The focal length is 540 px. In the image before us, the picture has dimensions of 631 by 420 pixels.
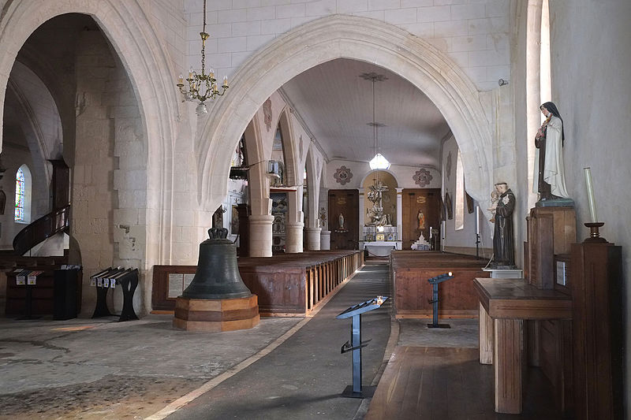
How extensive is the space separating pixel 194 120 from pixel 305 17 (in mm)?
2432

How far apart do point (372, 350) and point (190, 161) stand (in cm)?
461

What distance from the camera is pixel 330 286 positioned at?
10.7 metres

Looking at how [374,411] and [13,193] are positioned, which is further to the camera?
[13,193]

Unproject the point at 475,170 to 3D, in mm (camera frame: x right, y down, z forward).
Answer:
(2385, -589, 7988)

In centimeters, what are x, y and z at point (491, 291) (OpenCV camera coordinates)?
(108, 50, 329)

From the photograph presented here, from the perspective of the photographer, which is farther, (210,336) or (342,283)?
(342,283)

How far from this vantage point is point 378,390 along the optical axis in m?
3.57

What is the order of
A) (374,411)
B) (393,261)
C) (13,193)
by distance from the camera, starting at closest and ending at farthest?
1. (374,411)
2. (393,261)
3. (13,193)

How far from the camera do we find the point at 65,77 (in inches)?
351

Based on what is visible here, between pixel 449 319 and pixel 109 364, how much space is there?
4234mm

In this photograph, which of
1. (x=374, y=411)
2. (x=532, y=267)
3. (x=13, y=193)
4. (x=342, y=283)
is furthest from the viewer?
(x=13, y=193)

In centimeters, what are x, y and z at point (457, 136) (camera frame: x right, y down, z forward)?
(214, -110, 805)

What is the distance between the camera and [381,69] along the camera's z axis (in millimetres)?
11516

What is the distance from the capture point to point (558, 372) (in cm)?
328

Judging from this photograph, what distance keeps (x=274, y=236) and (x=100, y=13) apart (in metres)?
16.1

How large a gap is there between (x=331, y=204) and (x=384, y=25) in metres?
16.0

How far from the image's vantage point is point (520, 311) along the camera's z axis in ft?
9.56

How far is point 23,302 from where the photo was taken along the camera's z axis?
26.3 ft

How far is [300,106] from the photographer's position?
15.0m

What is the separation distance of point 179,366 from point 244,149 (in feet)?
30.7

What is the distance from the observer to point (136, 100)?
8.17 m

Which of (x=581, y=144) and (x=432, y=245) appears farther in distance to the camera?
(x=432, y=245)
